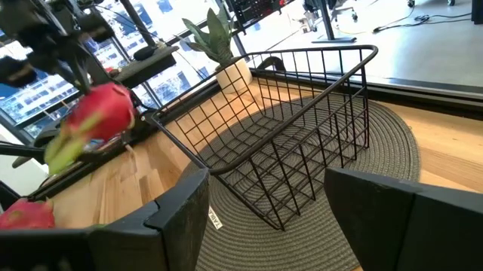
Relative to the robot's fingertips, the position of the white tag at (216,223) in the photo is lower.
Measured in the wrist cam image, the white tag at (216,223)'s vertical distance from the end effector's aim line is 17.0 cm down.
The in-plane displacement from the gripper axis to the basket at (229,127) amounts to 5.0 cm to the left and 11.7 cm down.
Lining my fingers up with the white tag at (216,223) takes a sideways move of 5.1 cm to the left.
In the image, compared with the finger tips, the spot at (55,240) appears lower.
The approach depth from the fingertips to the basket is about 42.2 cm.
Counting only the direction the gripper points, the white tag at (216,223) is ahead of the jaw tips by 17.1 cm.
